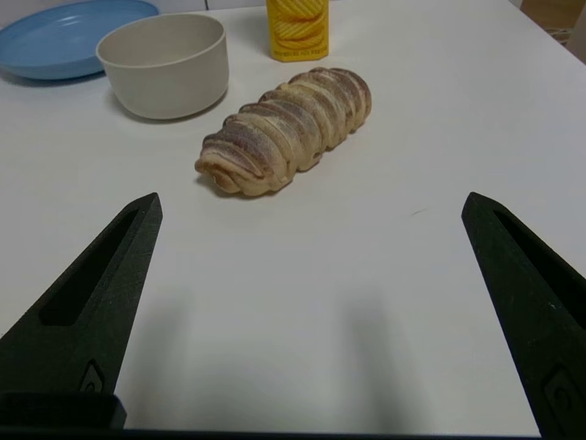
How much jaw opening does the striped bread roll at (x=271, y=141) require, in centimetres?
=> 6.1 cm
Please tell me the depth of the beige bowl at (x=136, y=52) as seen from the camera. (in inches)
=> 15.2 in
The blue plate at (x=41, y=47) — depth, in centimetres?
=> 49.5 cm
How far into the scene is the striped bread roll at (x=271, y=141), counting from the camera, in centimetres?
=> 26.0 cm
